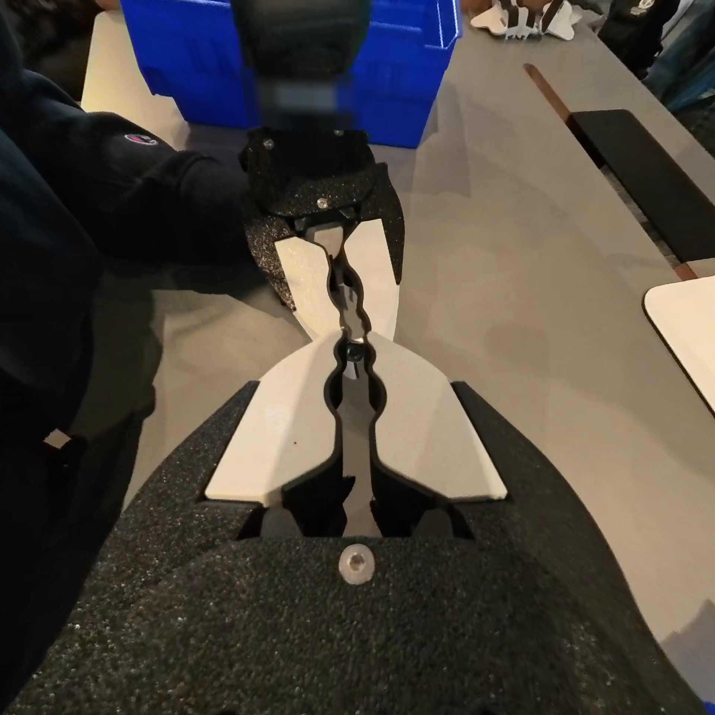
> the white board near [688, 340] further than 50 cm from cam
no
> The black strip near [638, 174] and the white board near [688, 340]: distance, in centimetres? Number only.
23.4
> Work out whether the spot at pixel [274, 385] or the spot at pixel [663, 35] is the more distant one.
spot at pixel [663, 35]
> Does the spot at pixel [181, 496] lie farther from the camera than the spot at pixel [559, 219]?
no
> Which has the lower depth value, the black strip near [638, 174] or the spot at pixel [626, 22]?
black strip near [638, 174]
